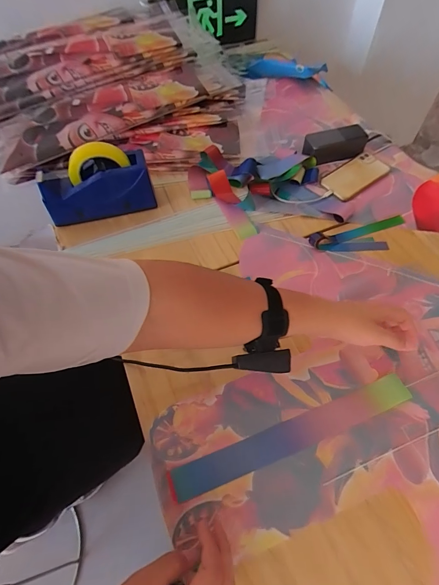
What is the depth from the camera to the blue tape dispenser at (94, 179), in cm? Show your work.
Edge pixels: (39, 193), (148, 170)
True size across the view ~ 21.1 cm
Size in the image = sqrt((148 - 39)**2 + (193 - 170)**2) = 111 px
Focal length ~ 330 px
Distance from the camera = focal length * true size / size in the image = 330 * 21.1 / 111 = 62.7 cm
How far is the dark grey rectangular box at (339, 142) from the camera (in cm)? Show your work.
Edge pixels: (301, 151), (368, 138)
True size across the view ~ 15.3 cm
Size in the image = sqrt((368 - 301)**2 + (151 - 138)**2) = 68 px
Distance from the camera = focal length * true size / size in the image = 330 * 15.3 / 68 = 74.2 cm
